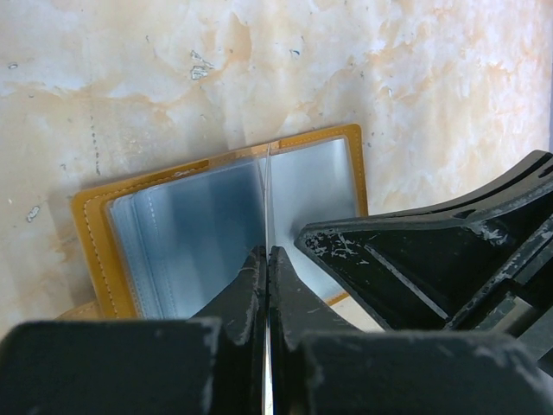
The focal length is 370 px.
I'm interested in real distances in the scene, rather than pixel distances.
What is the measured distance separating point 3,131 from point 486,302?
186 millimetres

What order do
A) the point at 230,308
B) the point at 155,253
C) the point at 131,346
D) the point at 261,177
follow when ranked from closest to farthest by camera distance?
1. the point at 131,346
2. the point at 230,308
3. the point at 155,253
4. the point at 261,177

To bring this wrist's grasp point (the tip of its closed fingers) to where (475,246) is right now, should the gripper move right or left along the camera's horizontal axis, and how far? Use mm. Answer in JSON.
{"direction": "right", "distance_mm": 86}

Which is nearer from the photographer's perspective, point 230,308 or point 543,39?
point 230,308

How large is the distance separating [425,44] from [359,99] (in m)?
0.084

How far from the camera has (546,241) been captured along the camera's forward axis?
0.451 feet

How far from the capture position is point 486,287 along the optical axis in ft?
0.485

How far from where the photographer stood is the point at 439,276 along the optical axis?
0.546 feet

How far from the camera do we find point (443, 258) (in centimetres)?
16.4

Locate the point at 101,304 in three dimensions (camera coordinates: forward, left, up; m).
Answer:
(0.138, 0.066, -0.037)

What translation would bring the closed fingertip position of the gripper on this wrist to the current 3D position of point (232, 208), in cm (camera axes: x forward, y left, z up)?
(1.5, 1.7, 1.9)

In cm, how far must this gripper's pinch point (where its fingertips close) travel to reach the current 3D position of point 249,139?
6.2

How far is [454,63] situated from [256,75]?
19.4 cm

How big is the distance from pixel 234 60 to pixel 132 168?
69 mm

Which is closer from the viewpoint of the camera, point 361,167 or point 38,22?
point 38,22

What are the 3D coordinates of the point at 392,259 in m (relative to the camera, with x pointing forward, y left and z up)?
(0.174, -0.054, -0.024)

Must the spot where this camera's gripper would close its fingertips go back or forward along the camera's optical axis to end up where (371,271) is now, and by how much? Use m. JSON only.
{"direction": "forward", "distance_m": 0.030}

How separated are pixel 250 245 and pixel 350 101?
111 mm

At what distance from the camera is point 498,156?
36.3 centimetres

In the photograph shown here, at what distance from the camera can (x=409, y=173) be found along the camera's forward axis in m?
0.270

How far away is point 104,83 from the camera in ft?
0.452

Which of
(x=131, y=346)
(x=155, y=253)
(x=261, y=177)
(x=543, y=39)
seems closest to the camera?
(x=131, y=346)

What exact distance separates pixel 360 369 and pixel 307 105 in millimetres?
184

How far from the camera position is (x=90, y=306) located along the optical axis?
0.468 ft

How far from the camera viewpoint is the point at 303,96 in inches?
7.86

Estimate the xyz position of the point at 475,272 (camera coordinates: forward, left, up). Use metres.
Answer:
(0.158, -0.084, -0.028)

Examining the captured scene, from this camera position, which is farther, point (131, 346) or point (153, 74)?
point (153, 74)
